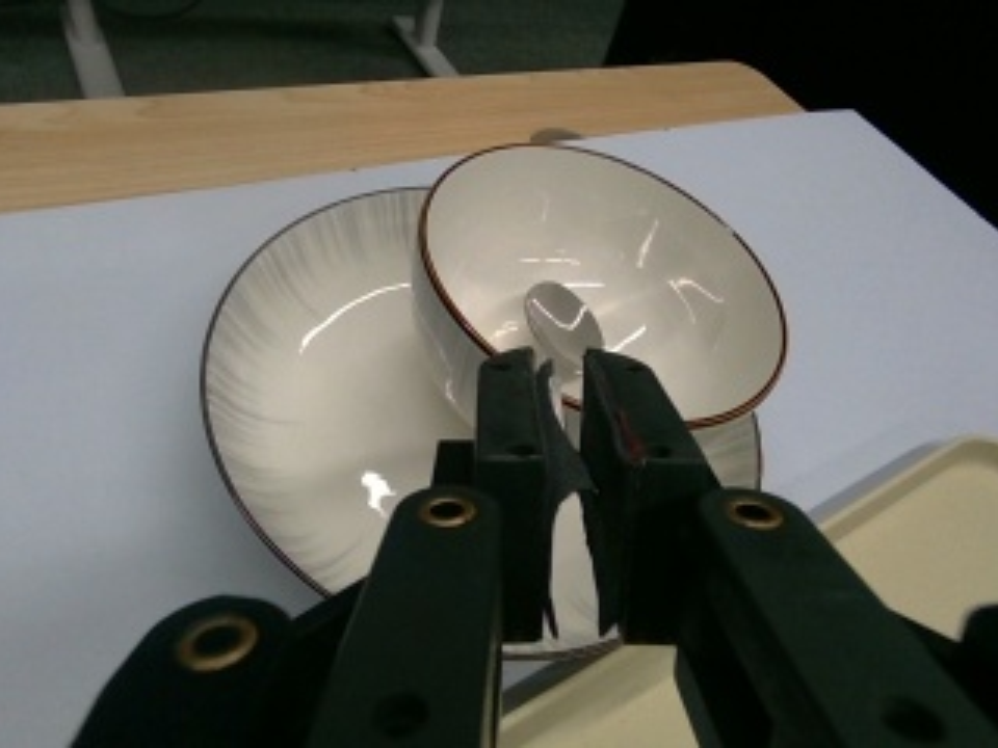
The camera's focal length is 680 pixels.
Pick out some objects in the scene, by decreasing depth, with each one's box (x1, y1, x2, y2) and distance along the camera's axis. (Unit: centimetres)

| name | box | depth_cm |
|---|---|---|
| white bowl | [412, 143, 786, 427] | 23.8 |
| white plate | [203, 187, 761, 658] | 22.1 |

